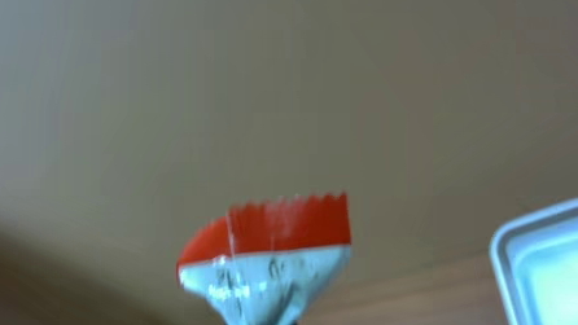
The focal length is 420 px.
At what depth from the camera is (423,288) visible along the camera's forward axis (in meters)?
0.48

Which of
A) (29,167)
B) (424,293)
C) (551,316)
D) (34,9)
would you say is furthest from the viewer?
(29,167)

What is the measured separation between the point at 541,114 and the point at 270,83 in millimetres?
200

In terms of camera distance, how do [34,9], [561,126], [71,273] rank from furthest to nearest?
[71,273] > [34,9] > [561,126]

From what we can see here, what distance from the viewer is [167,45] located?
1.132ft

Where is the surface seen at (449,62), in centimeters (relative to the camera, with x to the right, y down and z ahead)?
(10.9, -6.8, 29.6)

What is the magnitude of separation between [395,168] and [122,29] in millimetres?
264

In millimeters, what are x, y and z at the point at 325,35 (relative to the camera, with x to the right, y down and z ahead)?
(26, -90, 303)

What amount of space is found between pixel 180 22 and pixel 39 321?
2.497 feet

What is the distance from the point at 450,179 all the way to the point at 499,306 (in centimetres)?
13.1

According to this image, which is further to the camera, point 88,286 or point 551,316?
point 88,286

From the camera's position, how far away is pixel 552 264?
292 mm

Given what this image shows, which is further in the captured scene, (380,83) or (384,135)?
(384,135)

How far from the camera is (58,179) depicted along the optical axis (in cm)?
55.6

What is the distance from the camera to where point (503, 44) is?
0.910 feet

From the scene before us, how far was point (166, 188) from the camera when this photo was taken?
504 millimetres

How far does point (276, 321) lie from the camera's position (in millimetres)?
68

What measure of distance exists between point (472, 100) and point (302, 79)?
126 millimetres

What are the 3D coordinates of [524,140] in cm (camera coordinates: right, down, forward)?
(17.7, -1.6, 32.8)

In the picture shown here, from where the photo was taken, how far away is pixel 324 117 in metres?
0.36

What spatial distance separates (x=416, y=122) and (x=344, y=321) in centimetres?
31.8

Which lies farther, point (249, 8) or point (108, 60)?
point (108, 60)

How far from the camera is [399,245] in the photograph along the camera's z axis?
469 millimetres
